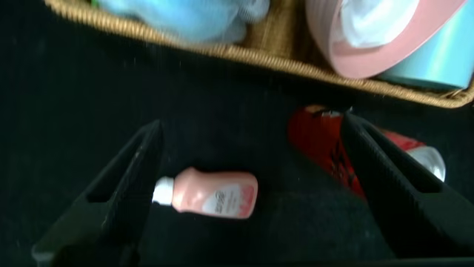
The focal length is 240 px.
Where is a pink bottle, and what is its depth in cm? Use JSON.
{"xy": [218, 193], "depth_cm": 26.4}
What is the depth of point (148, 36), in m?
0.178
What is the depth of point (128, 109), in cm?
25.0
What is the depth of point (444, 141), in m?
0.351
